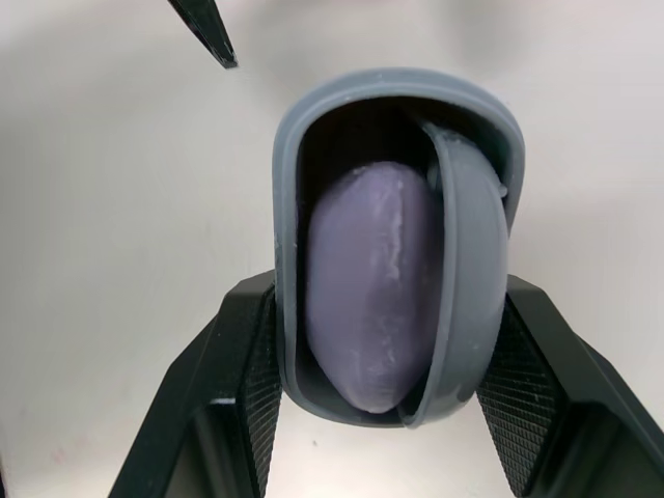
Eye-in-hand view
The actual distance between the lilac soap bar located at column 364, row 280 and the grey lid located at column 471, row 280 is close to 0.015 meters.
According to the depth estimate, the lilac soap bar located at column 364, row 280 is 0.059 meters from the camera.
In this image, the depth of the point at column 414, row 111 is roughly 0.062 meters.
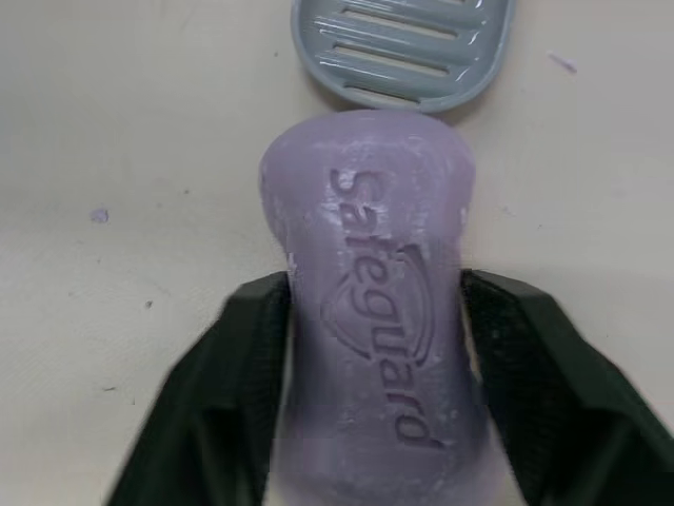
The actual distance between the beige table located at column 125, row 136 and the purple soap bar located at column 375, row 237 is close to 0.076 meters.
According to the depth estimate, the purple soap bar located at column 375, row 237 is 0.084 meters from the camera.
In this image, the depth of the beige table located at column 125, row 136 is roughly 0.111 meters.
